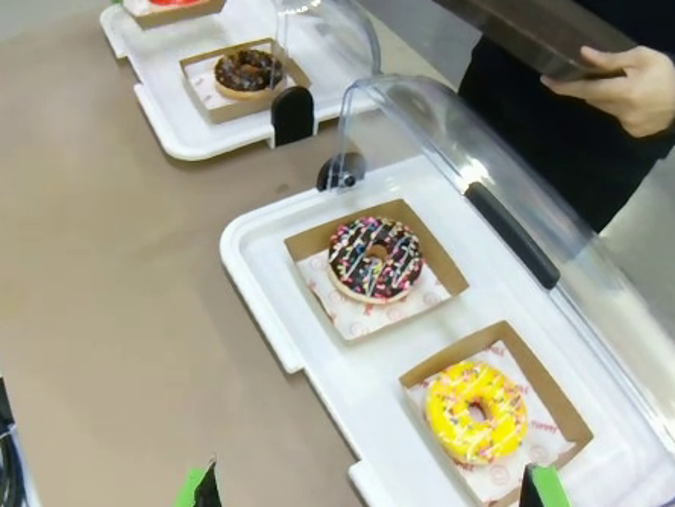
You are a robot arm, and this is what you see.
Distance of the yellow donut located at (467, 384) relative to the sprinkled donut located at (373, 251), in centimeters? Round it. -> approx 16 cm
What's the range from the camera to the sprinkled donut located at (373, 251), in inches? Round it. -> It's roughly 21 in from the lens.
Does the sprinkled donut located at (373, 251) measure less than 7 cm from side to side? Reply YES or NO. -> NO
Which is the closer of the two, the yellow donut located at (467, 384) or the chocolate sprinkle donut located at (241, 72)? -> The yellow donut is closer.
